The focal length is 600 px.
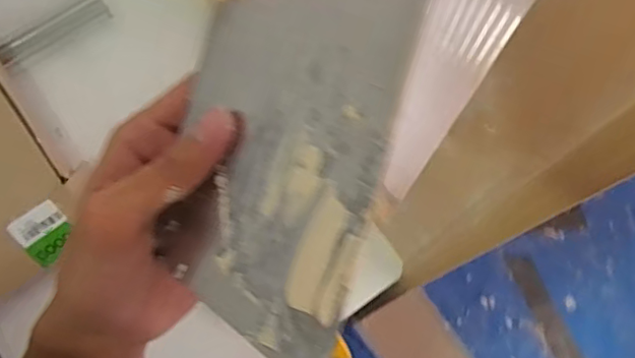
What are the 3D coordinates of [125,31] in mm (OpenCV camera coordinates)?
(-254, -196, 797)

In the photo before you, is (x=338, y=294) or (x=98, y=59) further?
(x=98, y=59)

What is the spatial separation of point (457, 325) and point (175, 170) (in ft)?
4.519

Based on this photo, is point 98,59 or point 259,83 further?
point 98,59

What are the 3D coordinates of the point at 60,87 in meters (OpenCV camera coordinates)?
(-0.324, -0.115, 0.765)

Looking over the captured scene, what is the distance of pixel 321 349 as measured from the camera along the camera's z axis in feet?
0.681

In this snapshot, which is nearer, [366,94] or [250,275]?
[366,94]

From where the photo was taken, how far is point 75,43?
0.773m

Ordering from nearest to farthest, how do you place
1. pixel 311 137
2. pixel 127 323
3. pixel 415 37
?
pixel 415 37, pixel 311 137, pixel 127 323

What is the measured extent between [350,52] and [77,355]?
19.1 centimetres

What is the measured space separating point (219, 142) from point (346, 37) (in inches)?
2.55

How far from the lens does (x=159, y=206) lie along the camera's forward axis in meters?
0.234

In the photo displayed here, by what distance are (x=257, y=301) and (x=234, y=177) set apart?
4.9cm

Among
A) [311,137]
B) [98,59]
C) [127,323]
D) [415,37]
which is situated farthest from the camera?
[98,59]

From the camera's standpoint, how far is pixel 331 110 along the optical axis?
213mm

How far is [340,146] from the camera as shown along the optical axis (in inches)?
8.28

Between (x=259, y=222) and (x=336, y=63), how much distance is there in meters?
0.065

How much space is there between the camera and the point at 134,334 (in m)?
0.279

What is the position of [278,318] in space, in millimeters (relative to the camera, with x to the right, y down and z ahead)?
(-14, 50, 218)

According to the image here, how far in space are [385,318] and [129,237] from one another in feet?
4.419

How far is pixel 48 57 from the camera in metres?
0.753

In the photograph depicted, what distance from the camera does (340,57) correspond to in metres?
0.212

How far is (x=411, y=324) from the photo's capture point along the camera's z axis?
1.521 meters
